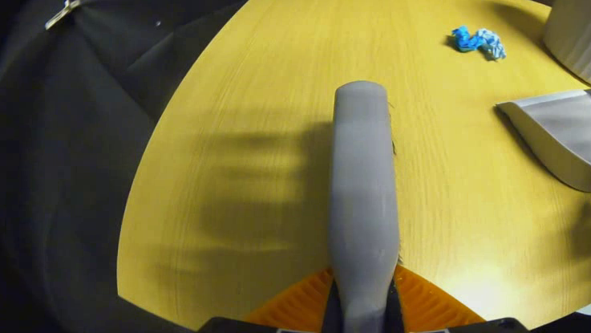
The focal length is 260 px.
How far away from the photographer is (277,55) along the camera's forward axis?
12.79 inches

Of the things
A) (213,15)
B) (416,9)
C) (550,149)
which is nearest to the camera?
(550,149)

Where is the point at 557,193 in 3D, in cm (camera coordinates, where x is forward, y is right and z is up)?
(14.7, 24.4, -3.7)

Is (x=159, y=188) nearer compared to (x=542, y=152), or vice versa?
(x=542, y=152)

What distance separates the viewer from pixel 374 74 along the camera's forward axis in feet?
0.89

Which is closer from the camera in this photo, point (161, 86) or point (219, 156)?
point (219, 156)

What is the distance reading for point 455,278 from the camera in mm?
148

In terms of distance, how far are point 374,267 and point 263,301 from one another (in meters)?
0.11

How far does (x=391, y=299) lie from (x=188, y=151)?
251mm

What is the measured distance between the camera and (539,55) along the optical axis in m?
0.23

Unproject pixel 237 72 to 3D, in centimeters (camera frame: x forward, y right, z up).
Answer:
(32.4, -8.5, 14.0)

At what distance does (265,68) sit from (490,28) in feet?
1.27

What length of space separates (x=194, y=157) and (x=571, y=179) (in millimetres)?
388

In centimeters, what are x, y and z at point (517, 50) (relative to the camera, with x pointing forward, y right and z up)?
(24.9, 33.6, 21.2)

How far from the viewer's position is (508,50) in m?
0.25

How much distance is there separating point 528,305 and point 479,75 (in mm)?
300

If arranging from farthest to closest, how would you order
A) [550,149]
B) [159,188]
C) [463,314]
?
[159,188]
[550,149]
[463,314]

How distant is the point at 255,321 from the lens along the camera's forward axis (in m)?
0.09

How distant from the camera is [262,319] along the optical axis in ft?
0.29

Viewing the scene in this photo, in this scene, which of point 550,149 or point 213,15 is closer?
point 550,149

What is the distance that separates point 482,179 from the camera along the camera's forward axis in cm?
18.0

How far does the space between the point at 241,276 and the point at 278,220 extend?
63mm

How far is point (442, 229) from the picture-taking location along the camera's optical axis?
0.559 ft
